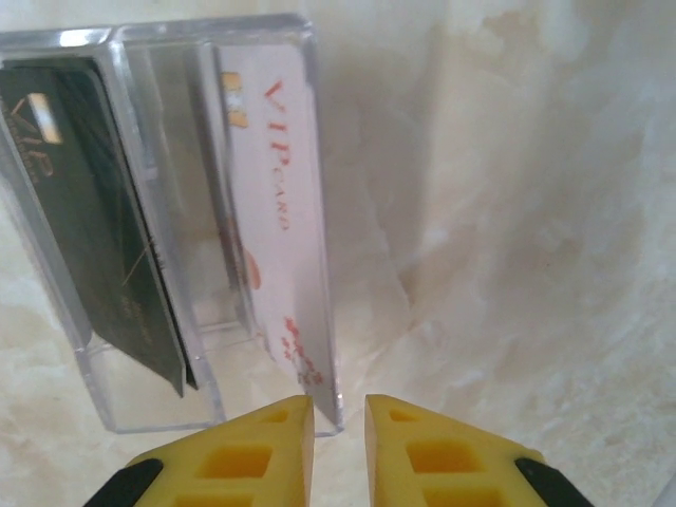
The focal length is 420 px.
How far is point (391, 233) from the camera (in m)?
0.164
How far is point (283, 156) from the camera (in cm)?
8.1
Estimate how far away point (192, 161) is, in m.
0.133
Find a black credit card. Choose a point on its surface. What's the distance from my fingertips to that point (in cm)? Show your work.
Where the fingertips would meet: pixel (341, 415), depth ≈ 9.3 cm
Black credit card: pixel (57, 113), depth ≈ 9.0 cm
Ahead = object depth − fingertip depth = 9.0 − 9.3 = -0.3 cm
Right of the fingertips ≈ -6.2 cm
Down from the fingertips ≈ -6.7 cm
Straight-line distance = √(ahead² + right² + down²) = √((-0.3)² + (-6.2)² + (-6.7)²) = 9.1 cm
